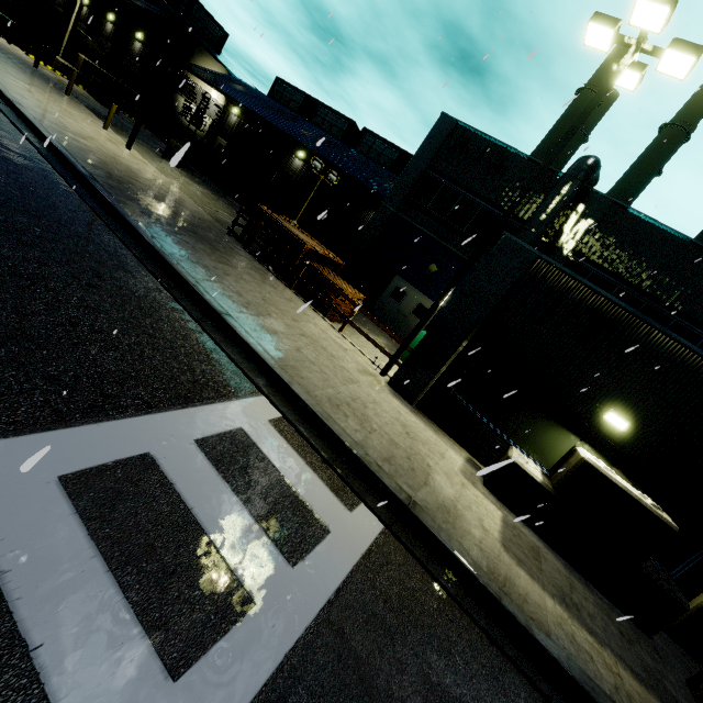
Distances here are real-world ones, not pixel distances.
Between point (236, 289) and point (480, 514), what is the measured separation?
752 cm

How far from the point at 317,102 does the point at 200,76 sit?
10.6m

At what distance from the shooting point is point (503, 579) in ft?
17.6

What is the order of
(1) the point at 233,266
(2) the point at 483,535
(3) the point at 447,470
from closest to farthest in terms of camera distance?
(2) the point at 483,535 → (3) the point at 447,470 → (1) the point at 233,266

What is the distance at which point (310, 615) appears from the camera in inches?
132

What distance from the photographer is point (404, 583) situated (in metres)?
4.44

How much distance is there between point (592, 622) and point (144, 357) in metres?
8.39

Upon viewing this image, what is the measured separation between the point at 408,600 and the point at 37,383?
479 centimetres

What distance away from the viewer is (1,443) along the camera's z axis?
297 cm

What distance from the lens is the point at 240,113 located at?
32.7 m

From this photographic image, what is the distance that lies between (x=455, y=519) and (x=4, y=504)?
5.79m

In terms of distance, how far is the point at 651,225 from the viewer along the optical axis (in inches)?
554

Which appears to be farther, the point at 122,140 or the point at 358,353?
the point at 122,140

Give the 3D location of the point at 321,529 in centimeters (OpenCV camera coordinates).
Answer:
(-37, 220, 434)

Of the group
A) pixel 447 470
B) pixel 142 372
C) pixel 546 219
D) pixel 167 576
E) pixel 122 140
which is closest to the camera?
pixel 167 576

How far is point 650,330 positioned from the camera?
776 cm

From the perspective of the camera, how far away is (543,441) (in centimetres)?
874

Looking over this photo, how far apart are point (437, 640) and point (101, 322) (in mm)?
6011

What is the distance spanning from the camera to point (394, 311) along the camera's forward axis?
737 inches

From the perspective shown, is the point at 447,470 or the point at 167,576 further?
the point at 447,470

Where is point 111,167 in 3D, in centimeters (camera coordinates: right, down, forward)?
(-779, -597, 1141)

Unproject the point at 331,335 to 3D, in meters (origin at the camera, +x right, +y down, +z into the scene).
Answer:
(-0.62, -0.49, 10.73)
